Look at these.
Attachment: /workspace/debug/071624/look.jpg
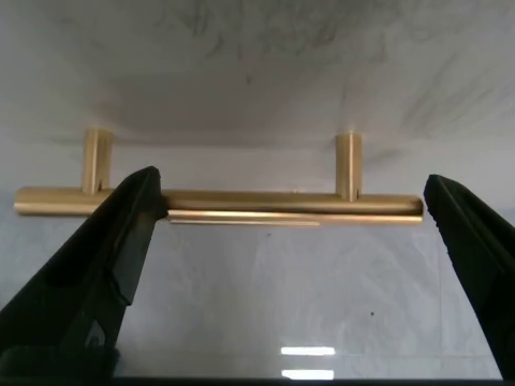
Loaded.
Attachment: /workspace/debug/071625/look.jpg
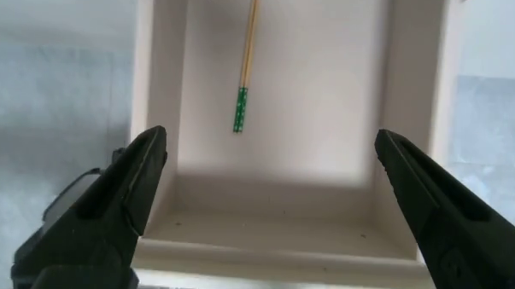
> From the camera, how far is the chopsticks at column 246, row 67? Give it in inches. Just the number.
16.0
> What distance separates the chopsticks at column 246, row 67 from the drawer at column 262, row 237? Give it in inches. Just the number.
9.4
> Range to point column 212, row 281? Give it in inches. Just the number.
10.7
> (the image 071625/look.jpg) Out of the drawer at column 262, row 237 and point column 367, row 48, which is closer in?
drawer at column 262, row 237
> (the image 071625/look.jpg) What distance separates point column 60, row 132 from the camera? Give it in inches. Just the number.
29.6
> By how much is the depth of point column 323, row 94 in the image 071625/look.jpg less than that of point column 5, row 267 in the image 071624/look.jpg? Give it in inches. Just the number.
3.5
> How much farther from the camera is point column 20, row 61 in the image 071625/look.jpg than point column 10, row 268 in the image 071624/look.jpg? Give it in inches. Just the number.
9.6
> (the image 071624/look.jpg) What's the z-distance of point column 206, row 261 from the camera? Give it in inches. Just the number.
18.5
